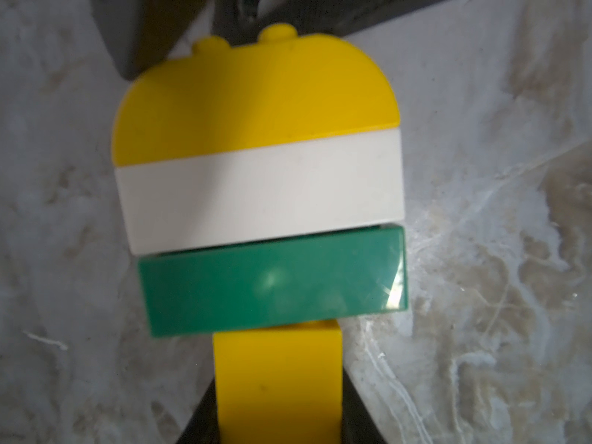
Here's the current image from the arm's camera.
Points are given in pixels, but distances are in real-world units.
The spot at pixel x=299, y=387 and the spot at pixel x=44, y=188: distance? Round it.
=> approximately 4in
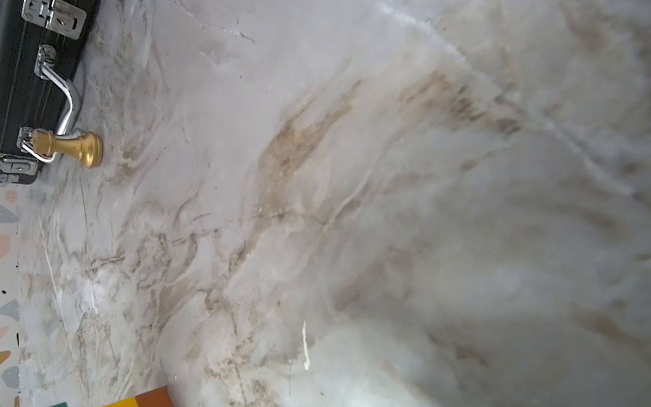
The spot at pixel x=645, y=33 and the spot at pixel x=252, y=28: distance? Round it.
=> approximately 5in
